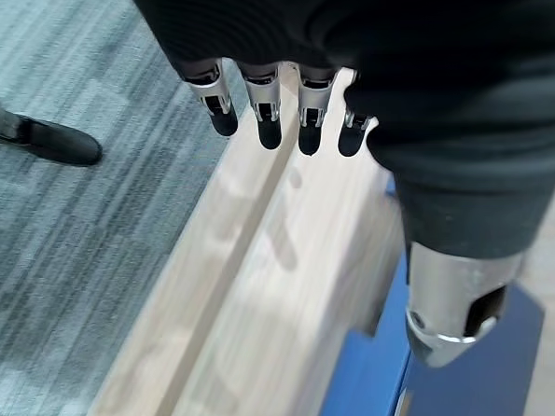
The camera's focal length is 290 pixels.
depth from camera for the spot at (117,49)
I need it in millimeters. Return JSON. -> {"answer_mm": 601}
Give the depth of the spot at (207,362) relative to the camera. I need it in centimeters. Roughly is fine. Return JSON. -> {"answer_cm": 22}
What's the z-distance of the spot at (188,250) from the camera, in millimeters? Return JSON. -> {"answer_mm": 549}
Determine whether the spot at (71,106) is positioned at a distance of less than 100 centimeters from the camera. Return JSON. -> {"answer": true}
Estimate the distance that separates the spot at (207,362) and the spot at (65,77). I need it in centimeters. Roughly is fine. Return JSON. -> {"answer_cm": 60}
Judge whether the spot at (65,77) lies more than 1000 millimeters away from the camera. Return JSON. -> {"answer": false}
